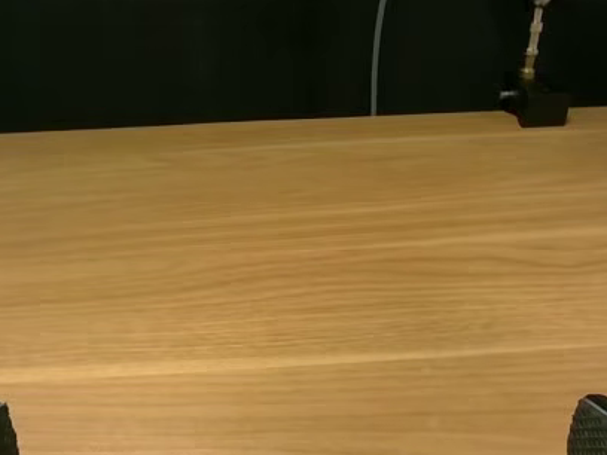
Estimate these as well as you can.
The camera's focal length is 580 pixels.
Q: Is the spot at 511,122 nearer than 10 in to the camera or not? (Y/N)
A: N
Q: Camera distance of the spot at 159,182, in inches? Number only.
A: 19.5
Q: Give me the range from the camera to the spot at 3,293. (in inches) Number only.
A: 14.4
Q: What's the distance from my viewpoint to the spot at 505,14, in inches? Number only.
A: 26.1
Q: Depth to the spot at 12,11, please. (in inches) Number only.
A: 24.3
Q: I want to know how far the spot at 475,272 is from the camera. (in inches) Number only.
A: 14.9
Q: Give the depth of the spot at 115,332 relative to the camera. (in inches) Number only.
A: 13.1
